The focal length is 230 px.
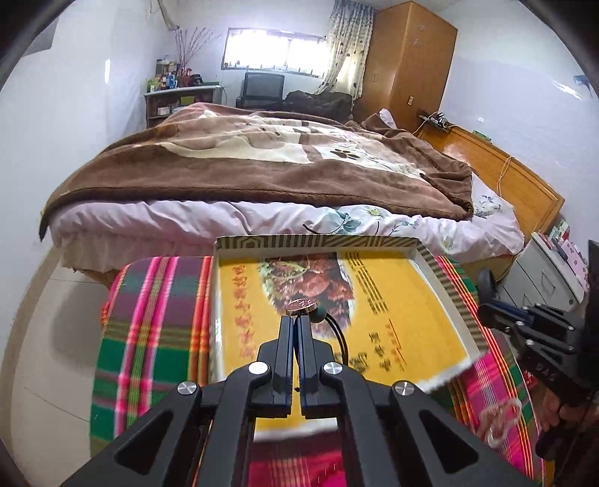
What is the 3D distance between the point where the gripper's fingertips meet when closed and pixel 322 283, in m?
0.166

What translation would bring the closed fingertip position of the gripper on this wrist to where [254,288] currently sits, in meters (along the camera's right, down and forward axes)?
(-0.050, -0.004, 0.141)

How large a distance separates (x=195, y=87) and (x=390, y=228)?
7.126ft

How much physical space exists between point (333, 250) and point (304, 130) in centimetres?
110.4

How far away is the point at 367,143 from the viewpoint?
1219mm

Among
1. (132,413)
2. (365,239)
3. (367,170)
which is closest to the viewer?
(132,413)

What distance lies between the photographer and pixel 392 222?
54.6 cm

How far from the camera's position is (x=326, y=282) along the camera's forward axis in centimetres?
29.5

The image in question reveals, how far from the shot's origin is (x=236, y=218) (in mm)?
473

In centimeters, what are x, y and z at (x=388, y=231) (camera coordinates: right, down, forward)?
(22.3, -7.6, 53.1)

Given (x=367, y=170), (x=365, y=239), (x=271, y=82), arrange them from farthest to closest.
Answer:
(x=271, y=82) → (x=367, y=170) → (x=365, y=239)

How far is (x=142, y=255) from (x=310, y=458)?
1.625 feet

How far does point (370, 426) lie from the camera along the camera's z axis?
49mm

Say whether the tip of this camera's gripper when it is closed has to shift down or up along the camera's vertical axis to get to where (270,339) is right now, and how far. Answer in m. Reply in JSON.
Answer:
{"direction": "down", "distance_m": 0.044}

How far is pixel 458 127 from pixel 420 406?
2085mm

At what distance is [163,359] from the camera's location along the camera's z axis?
188mm

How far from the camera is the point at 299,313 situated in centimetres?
13.1

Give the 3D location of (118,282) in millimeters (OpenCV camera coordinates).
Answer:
(-238, 27, 238)

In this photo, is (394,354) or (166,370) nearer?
(166,370)

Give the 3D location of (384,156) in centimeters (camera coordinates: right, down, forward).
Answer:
(49.6, -60.4, 114.3)

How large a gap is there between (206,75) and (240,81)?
0.391m

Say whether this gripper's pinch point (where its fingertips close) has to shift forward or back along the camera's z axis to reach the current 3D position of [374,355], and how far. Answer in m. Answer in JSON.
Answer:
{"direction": "forward", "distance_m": 0.098}

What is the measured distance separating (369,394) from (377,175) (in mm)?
889

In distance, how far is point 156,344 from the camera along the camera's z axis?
197 millimetres

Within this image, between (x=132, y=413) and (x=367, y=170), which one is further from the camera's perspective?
(x=367, y=170)

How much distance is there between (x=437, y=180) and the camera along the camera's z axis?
0.951 m

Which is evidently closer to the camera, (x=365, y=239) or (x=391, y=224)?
(x=365, y=239)
